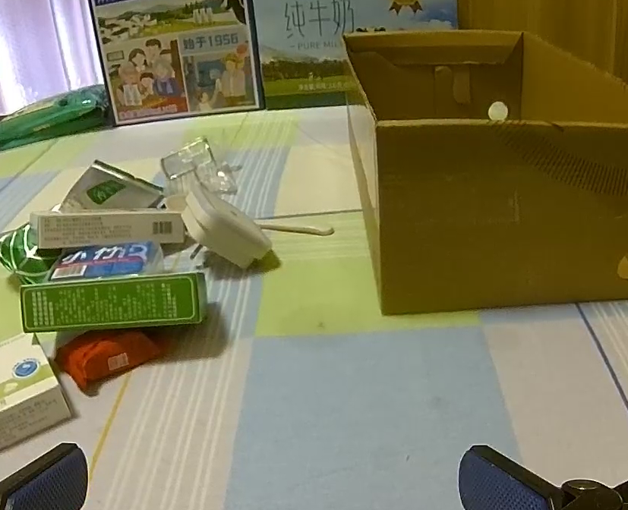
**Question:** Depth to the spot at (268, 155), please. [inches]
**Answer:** 25.2 in

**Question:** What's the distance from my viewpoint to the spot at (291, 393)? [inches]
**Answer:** 12.6 in

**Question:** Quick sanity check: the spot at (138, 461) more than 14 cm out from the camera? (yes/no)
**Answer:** yes

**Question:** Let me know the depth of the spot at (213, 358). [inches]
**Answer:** 13.8 in

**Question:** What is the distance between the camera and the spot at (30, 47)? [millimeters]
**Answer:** 1549 mm

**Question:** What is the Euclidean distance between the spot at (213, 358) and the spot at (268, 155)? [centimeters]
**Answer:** 34.2 cm

